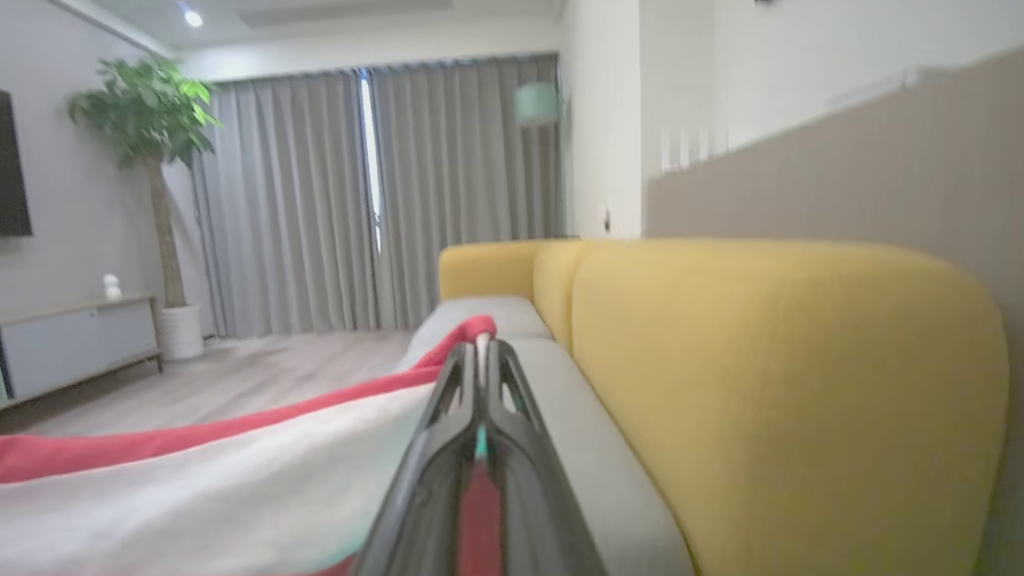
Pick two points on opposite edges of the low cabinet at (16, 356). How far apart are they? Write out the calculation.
Actual span: about 35.1 cm
Opposite edges: (10, 318), (24, 399)
Span in the image = sqrt((24 - 10)^2 + (399 - 318)^2) = 82 px
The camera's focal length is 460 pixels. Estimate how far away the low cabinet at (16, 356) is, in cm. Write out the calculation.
Depth = focal length * actual span / span in the image = 460 * 35.1 / 82 = 196.9 cm
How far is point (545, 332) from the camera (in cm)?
176.5
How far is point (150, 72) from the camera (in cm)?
268.4
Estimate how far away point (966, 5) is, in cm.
72.7
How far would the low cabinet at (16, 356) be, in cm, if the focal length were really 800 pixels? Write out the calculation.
Depth = focal length * actual span / span in the image = 800 * 35.1 / 82 = 342.4 cm
